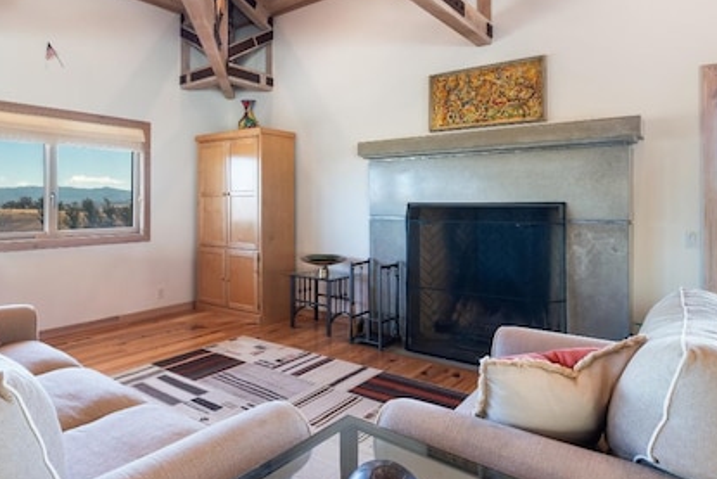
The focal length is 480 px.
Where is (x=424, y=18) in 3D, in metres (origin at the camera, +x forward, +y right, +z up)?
(4.03, 0.56, 1.92)

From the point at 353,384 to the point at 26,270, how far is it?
284 cm

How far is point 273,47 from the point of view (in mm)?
4932

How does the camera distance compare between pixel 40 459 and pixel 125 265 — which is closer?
pixel 40 459

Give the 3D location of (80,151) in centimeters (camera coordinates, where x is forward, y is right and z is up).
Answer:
(413, -255, 81)

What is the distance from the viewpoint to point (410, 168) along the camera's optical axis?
3.98 meters

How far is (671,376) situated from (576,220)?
8.26 feet

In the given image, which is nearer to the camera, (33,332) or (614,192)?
(33,332)

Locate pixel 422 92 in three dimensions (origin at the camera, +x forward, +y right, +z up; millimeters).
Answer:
(4089, 538, 1280)

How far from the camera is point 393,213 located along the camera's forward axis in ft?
13.5

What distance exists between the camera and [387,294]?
4.18 meters

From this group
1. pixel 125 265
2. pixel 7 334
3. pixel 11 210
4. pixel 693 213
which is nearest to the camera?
pixel 7 334

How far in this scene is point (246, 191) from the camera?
461cm

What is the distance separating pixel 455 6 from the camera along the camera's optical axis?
3230mm

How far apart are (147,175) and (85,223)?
0.72 meters

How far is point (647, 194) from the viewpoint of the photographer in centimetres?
332

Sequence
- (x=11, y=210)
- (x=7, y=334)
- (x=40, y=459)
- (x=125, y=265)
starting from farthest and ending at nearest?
(x=125, y=265) > (x=11, y=210) > (x=7, y=334) > (x=40, y=459)

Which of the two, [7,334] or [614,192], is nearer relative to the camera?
[7,334]

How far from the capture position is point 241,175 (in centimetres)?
464

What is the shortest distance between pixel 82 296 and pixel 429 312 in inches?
119

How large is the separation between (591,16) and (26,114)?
4433 mm

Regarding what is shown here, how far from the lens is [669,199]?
326 cm

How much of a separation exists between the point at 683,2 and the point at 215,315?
4527 mm
